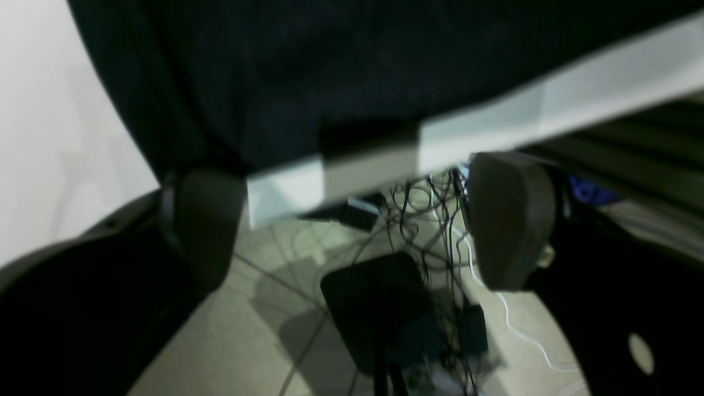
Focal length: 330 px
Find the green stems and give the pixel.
Not in view
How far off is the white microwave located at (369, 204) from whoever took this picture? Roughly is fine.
Not visible
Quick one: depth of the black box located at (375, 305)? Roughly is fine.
~92cm
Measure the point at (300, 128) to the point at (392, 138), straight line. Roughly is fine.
~4cm
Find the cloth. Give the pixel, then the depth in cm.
(336, 65), 12cm
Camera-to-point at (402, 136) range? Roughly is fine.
~13cm
